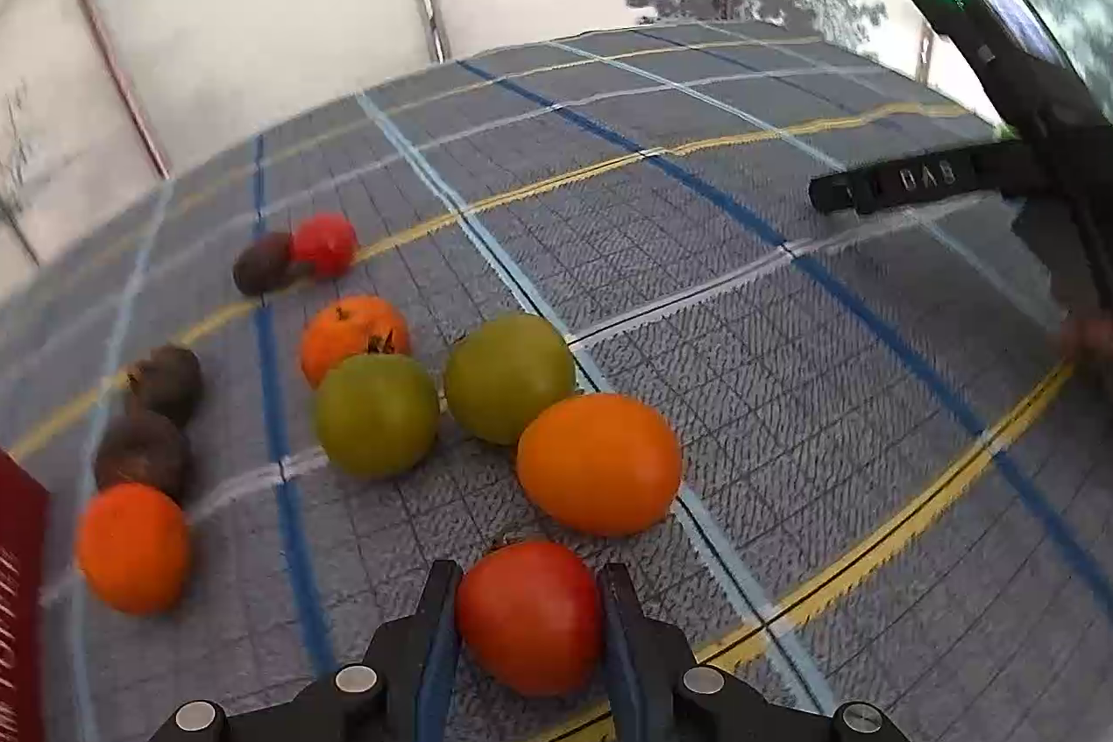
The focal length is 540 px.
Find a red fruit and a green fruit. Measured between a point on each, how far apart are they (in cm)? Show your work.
Red fruit: at (526, 604), depth ≈ 9.6 cm
Green fruit: at (512, 368), depth ≈ 13.7 cm
Gap in the image plane ≈ 4.9 cm
Depth gap = 13.7 - 9.6 = 4.1 cm
Total distance = √(gap in the image plane² + depth gap²) = √(4.9² + 4.1²) = 6.4 cm
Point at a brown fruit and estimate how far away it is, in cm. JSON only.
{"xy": [141, 447], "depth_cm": 15.1}
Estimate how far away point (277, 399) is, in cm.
18.5
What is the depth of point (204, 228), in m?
0.301
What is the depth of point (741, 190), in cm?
22.7
